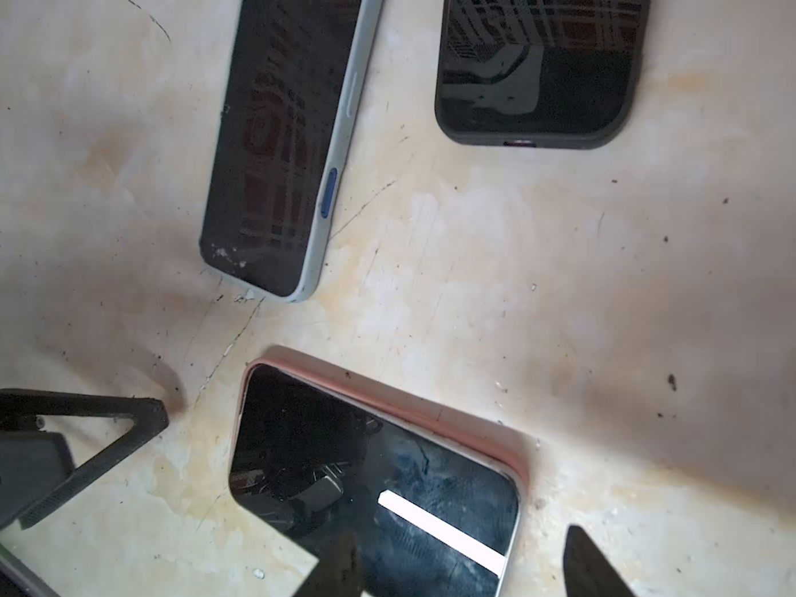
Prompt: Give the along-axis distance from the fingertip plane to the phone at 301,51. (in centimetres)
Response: 14.8

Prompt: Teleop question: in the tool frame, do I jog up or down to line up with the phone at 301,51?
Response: up

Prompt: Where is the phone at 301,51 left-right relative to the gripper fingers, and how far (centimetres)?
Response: left by 6.7

